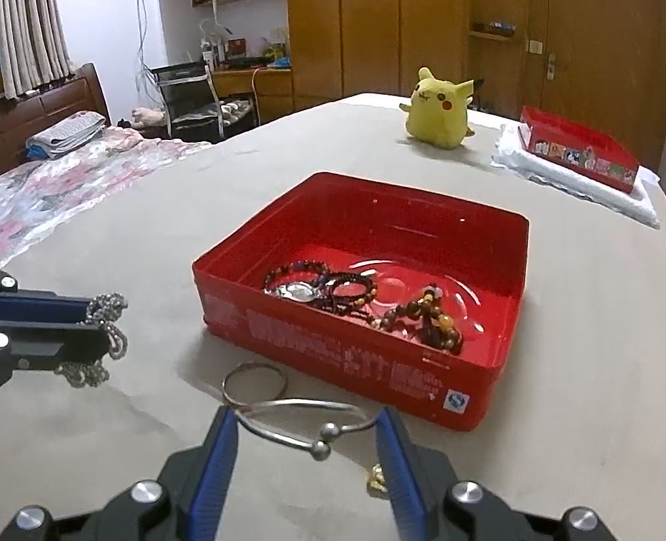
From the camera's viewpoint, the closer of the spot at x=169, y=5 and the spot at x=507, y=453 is the spot at x=507, y=453.
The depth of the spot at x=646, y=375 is 291 mm.
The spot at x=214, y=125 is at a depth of 2400 mm.
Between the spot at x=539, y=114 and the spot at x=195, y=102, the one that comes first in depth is the spot at x=539, y=114.
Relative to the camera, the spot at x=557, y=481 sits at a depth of 217 mm.
